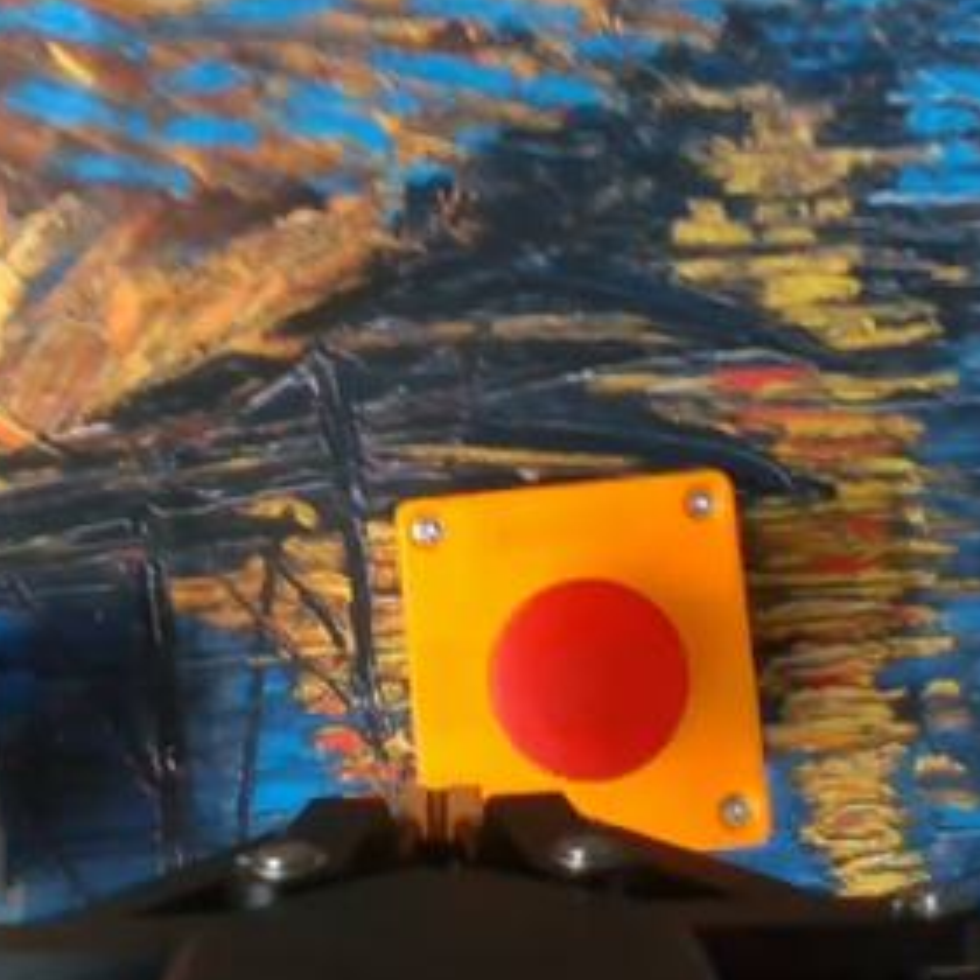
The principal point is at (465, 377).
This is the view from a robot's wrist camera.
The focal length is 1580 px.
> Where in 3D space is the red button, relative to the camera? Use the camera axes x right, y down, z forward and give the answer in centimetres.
2.4, 5.4, 30.7
